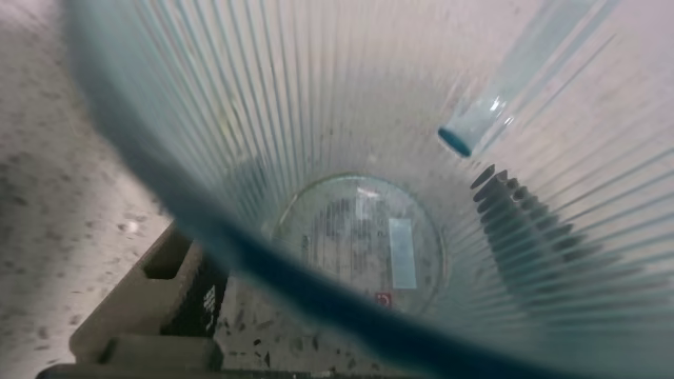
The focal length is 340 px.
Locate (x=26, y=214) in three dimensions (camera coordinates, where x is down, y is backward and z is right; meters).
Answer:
(0.008, -0.125, -0.114)

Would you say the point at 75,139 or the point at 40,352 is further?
the point at 75,139

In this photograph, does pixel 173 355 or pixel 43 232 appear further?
pixel 43 232

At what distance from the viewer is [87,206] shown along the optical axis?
128 mm

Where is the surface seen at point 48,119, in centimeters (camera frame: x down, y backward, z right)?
(-3.2, -14.5, -12.2)

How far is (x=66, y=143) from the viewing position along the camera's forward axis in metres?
0.14

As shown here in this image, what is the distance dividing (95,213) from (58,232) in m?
0.01

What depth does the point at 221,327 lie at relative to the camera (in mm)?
114

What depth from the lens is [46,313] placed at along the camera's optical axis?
0.11m

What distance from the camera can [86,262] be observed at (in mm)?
119

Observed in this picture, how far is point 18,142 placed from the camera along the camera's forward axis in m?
0.14

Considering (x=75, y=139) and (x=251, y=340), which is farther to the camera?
(x=75, y=139)

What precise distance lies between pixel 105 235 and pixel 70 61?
9.4 centimetres

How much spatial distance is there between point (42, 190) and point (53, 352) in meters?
0.06

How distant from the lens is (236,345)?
4.39 inches

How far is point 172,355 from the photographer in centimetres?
6.0

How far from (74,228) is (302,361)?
0.314 ft

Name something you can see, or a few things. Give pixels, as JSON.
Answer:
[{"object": "cup", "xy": [358, 200]}]
